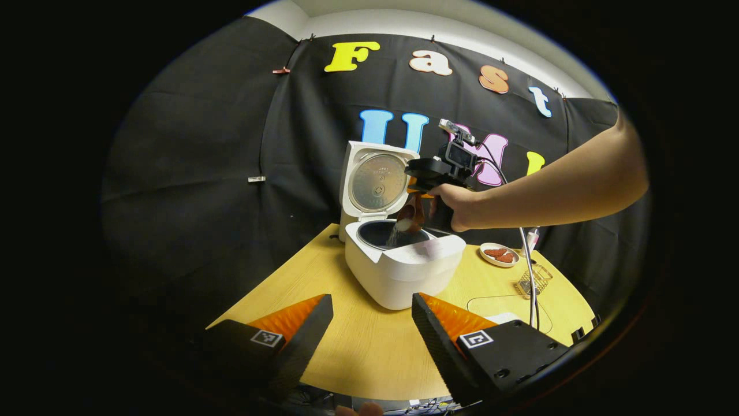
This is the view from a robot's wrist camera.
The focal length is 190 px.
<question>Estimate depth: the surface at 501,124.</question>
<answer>about 68.2 centimetres</answer>
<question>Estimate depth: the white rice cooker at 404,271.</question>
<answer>about 32.9 centimetres</answer>
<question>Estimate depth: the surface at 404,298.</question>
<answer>about 35.8 centimetres</answer>
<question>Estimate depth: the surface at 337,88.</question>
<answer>about 73.2 centimetres</answer>
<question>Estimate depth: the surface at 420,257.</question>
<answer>about 34.2 centimetres</answer>
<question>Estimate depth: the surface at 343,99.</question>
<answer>about 75.2 centimetres</answer>
